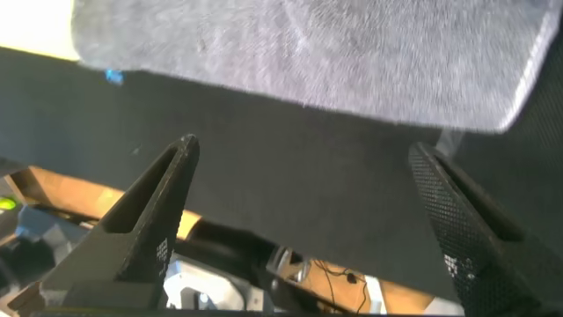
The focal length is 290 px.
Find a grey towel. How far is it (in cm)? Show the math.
Pixel: (308, 53)
Opposite edges: (88, 66), (539, 66)
Size in the image = 539 - 88 = 451 px
Physical size: about 32.1 cm
Depth = focal length * physical size / size in the image = 290 * 32.1 / 451 = 20.6 cm
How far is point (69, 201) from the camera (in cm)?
206.7
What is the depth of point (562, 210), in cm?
19.9
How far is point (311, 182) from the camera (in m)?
0.27
